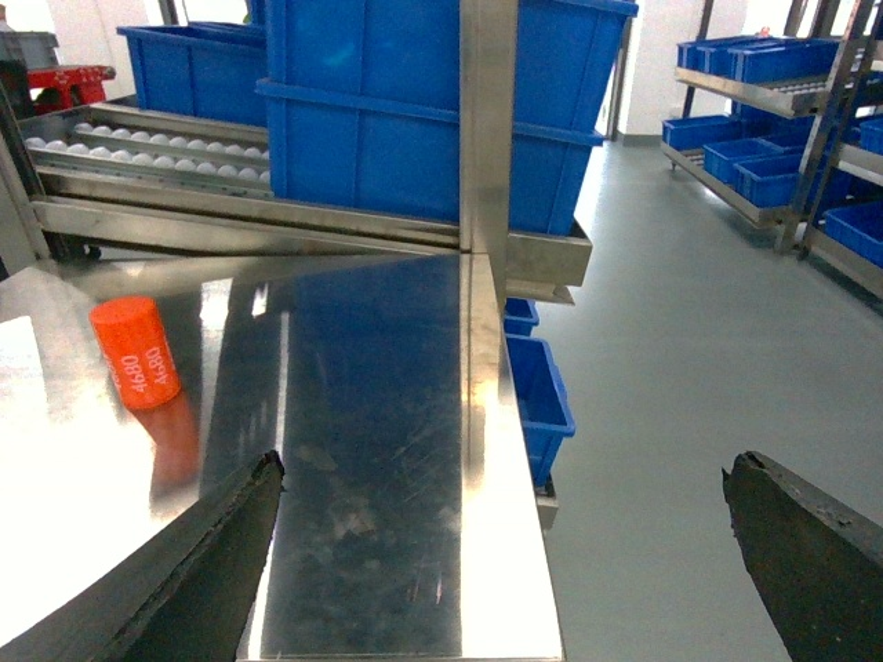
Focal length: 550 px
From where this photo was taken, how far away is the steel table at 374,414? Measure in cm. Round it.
approx. 45cm

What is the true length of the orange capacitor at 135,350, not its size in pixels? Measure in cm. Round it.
approx. 9cm

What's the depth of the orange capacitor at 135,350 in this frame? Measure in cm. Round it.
approx. 43cm

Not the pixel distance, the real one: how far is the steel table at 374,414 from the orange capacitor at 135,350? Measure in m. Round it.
approx. 0.19m

